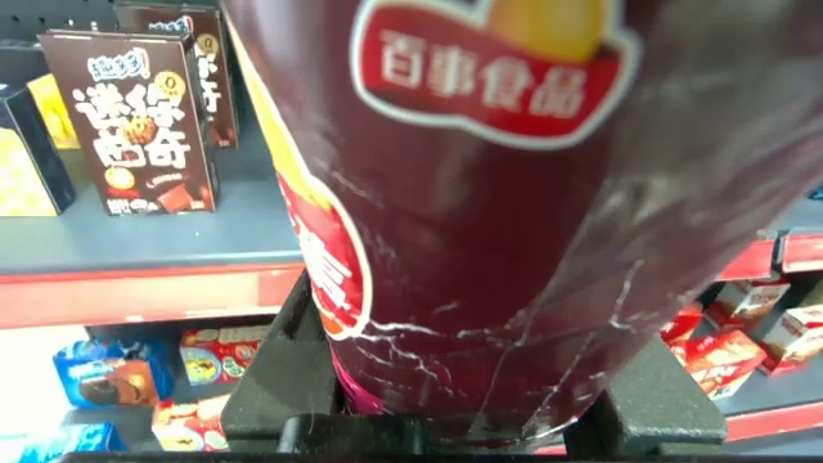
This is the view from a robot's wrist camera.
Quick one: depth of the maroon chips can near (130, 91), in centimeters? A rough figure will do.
31cm
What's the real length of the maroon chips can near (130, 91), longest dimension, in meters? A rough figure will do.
0.14m
